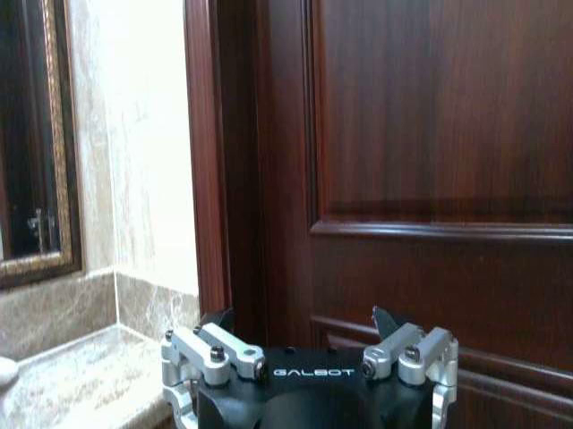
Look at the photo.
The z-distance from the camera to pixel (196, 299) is 23.7 inches.
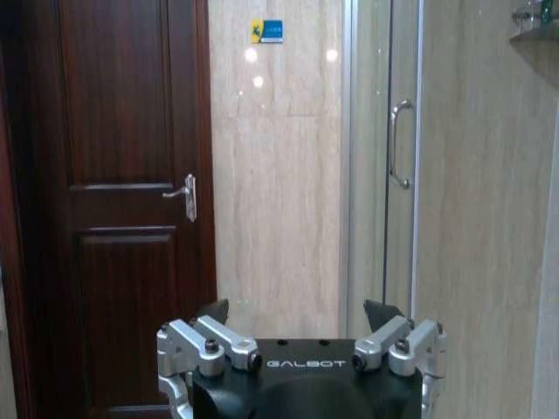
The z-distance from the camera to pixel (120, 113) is 46.6 inches.
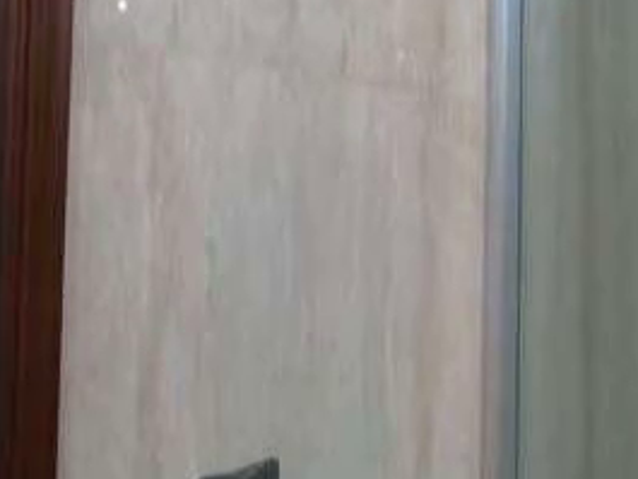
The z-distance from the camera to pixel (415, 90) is 39.1 inches.
